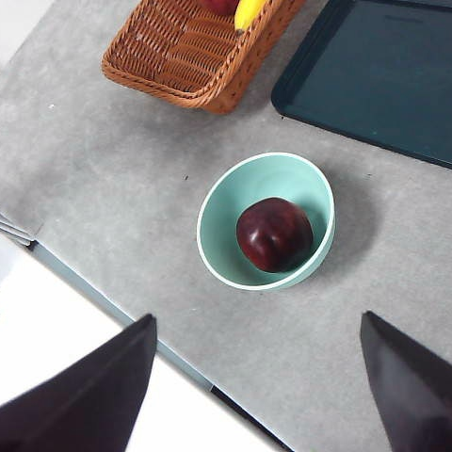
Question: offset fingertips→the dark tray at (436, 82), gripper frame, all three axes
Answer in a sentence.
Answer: Move 0.160 metres right, 0.053 metres up and 0.297 metres forward.

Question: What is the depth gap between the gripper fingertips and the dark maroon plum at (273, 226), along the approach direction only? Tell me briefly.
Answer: 0.202 metres in the pointing direction.

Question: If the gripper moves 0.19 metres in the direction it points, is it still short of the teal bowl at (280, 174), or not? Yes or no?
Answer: Yes.

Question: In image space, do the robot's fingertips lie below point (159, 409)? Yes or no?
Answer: No.

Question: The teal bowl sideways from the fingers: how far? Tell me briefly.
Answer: Roughly 0.019 metres right.

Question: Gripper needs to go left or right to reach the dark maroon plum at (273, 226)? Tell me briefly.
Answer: Right, judging by the image.

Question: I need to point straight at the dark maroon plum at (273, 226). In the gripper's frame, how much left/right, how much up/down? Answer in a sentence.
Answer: In the gripper's frame, pointing the fingers straight at the dark maroon plum at (273, 226) calls for a shift of 0.012 metres right and 0.048 metres down.

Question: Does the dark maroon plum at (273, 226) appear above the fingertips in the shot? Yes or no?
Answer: Yes.

